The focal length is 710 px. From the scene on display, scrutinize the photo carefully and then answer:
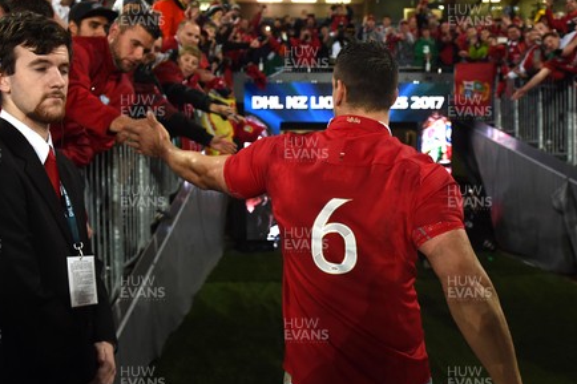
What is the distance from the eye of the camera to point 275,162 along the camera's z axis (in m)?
2.60

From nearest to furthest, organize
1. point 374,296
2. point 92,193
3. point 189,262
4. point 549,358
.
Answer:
1. point 374,296
2. point 92,193
3. point 549,358
4. point 189,262

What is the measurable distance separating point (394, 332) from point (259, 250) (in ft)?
30.9

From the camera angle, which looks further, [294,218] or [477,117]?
[477,117]

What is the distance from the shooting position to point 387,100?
2570mm

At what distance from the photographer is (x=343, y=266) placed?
242 centimetres

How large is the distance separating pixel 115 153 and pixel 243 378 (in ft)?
7.48

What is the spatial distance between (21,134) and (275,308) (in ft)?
20.5

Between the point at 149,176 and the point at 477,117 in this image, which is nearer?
the point at 149,176

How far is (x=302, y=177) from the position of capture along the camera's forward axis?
2484mm

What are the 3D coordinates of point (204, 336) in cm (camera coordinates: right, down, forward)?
(-89, 153, 743)

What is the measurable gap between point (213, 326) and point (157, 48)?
9.96 feet

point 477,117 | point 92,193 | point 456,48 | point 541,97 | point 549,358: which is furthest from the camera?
point 456,48

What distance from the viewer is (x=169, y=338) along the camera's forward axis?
7.37m

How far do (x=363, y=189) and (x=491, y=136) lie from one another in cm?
1070

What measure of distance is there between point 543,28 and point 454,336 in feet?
20.1

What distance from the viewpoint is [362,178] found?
2.42m

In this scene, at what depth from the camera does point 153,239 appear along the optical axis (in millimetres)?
6723

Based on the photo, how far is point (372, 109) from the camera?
256 cm

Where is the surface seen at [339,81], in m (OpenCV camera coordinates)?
(0.19, -0.41, 2.62)

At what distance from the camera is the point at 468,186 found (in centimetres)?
1257

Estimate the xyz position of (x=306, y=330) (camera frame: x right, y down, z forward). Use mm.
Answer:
(65, 502, 2547)

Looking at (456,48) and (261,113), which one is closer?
(261,113)
